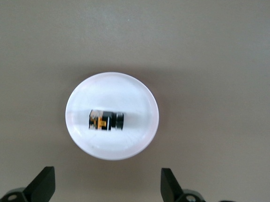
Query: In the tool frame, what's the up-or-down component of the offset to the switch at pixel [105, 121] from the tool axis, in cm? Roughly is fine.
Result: Up: 1 cm
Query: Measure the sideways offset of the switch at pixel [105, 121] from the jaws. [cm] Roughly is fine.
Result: Left: 2 cm
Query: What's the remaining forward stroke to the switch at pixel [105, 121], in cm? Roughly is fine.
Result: 18 cm
